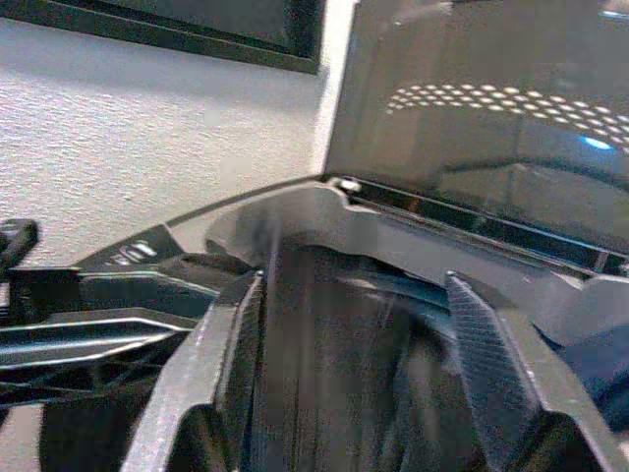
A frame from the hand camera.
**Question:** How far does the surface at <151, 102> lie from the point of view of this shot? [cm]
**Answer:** about 51.0 centimetres

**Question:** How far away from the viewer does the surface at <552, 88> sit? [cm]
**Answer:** about 40.7 centimetres

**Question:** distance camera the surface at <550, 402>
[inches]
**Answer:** about 2.6 inches

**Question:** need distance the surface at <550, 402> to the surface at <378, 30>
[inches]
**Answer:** about 21.7 inches

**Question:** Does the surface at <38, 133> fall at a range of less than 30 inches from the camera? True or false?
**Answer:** true

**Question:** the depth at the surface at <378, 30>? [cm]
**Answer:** about 52.8 centimetres

